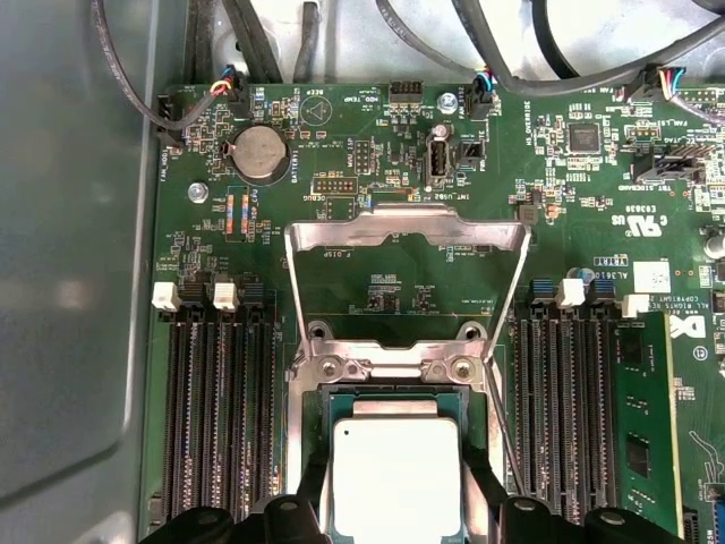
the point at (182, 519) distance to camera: 9.7 centimeters
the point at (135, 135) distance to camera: 16.1 centimeters
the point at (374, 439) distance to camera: 14.9 centimeters
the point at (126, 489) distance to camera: 15.2 centimeters
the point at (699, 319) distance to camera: 16.1 centimeters
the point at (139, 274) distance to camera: 16.2 centimeters
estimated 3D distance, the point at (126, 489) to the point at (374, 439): 8.7 centimeters
